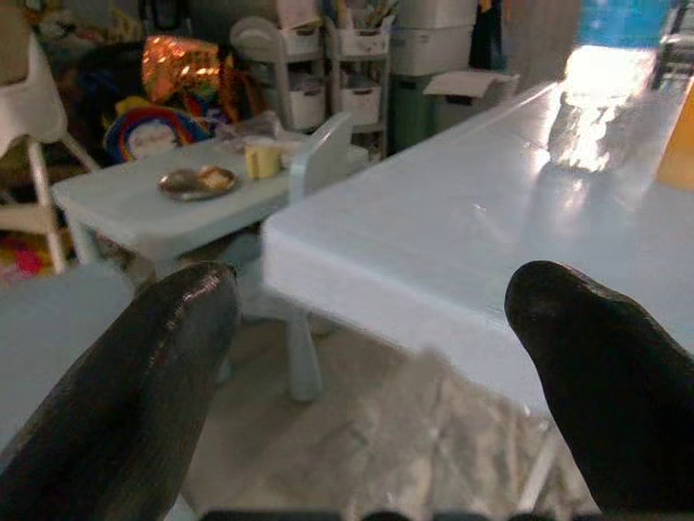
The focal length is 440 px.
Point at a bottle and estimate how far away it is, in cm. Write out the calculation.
Position in the image: (611, 64)
Edge pixels: (566, 70), (645, 91)
Size in the image = √((645 − 566)² + (91 − 70)²) = 82 px
Physical size ≈ 6.3 cm
Distance from the camera = focal length × physical size / size in the image = 440 × 6.3 / 82 = 33.8 cm
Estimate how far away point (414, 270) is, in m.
0.252
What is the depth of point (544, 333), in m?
0.088
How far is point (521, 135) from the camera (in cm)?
50.3
